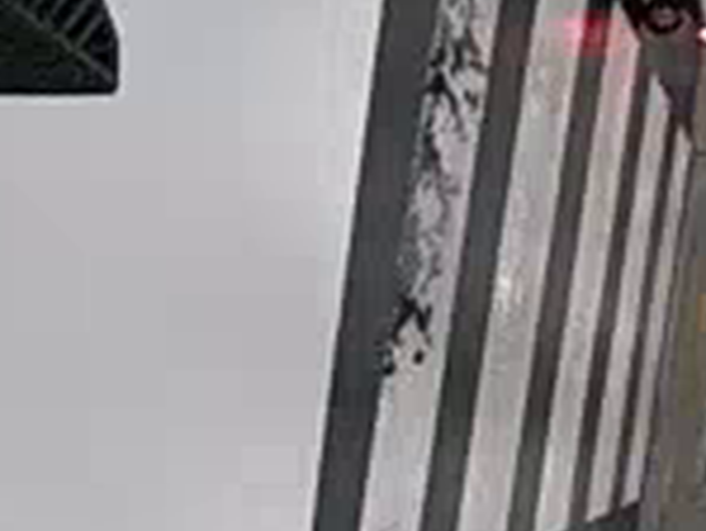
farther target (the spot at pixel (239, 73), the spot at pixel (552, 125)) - The spot at pixel (552, 125).
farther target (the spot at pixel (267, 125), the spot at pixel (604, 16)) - The spot at pixel (604, 16).
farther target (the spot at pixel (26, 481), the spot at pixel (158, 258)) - The spot at pixel (158, 258).
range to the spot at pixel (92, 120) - 451 millimetres.
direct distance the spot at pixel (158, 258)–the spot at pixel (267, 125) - 110 millimetres.
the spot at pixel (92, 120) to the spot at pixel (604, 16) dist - 3873 millimetres.
